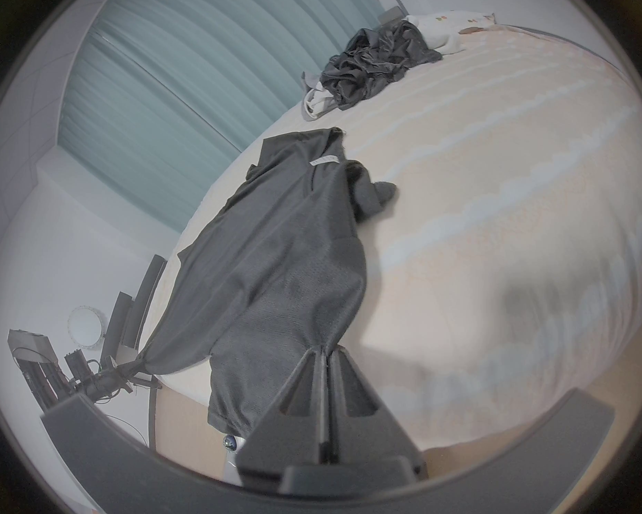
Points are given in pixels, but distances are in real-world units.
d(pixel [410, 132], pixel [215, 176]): 206.5 centimeters
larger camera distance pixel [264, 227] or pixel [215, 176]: Pixel [215, 176]
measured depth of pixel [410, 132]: 14.8 centimeters
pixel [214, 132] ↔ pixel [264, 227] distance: 177.8 centimeters
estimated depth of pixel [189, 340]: 19.9 centimeters
